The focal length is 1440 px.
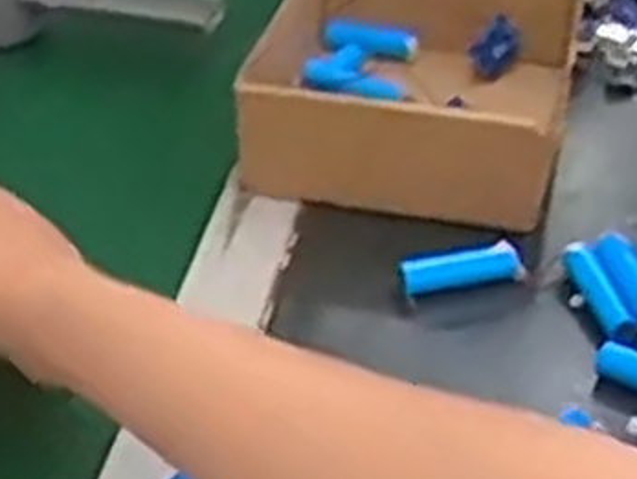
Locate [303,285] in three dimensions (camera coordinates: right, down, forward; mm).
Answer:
(-6, 19, 604)

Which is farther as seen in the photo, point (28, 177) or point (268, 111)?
point (28, 177)

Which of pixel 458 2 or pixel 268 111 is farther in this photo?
pixel 458 2

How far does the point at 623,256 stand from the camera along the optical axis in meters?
0.57

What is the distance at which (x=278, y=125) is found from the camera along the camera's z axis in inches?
24.53

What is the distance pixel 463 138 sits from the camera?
602 millimetres

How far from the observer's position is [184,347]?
1.296 ft

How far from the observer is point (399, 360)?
59.1cm

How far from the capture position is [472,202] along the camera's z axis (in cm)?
62.1

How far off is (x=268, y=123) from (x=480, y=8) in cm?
14.7

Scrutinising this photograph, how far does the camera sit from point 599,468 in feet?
1.06

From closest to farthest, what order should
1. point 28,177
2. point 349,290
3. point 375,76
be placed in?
point 349,290
point 375,76
point 28,177

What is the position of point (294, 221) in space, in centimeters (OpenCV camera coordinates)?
(-1.0, -0.8, 62.8)

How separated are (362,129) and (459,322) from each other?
0.09 meters

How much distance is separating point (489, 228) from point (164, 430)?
9.65 inches

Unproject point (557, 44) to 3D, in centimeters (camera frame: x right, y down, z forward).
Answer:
(11.9, -9.7, 71.0)

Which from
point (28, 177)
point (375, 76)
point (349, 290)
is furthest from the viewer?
point (28, 177)

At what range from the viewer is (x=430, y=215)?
0.63 m

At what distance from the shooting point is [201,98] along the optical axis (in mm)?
743

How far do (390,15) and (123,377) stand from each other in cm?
36.6

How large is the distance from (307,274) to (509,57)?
0.597ft

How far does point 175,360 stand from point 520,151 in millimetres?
251

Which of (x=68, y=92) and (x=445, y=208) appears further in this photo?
(x=68, y=92)
